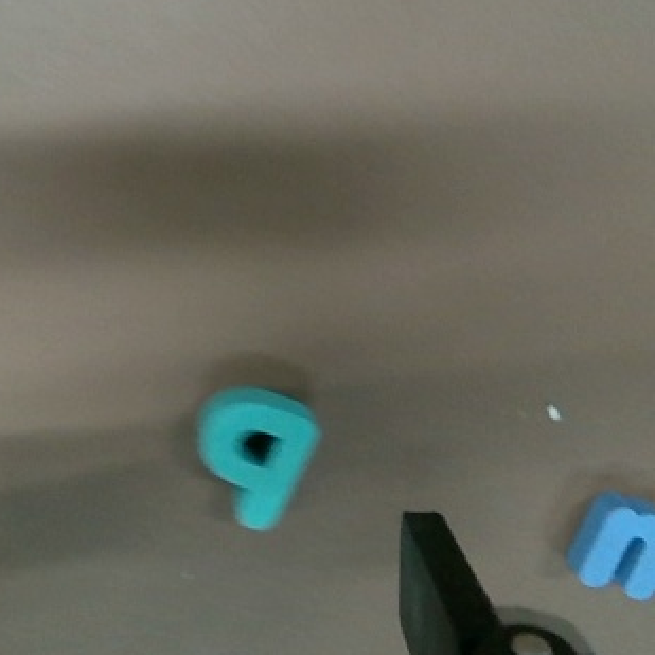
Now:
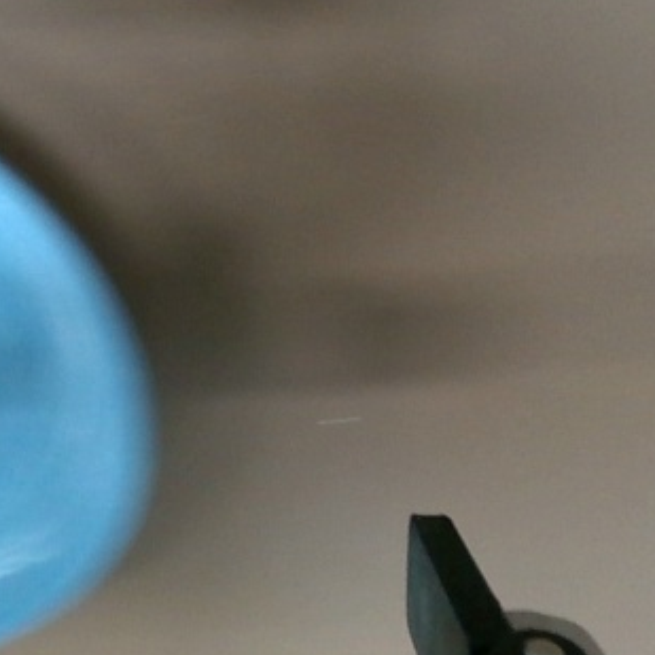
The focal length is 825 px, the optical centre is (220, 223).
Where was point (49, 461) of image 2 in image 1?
out of view
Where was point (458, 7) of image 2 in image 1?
out of view
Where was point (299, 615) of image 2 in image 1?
out of view
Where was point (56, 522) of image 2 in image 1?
out of view
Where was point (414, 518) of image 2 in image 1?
on the gripper
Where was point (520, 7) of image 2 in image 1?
out of view
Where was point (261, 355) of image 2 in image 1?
out of view
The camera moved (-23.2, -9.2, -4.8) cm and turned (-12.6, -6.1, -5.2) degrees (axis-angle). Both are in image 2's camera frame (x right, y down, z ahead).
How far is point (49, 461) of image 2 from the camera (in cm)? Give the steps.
In image 1: out of view, so can't triangulate
Depth: about 23.1 cm
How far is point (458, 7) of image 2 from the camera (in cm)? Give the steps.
In image 1: out of view, so can't triangulate
Depth: about 18.5 cm
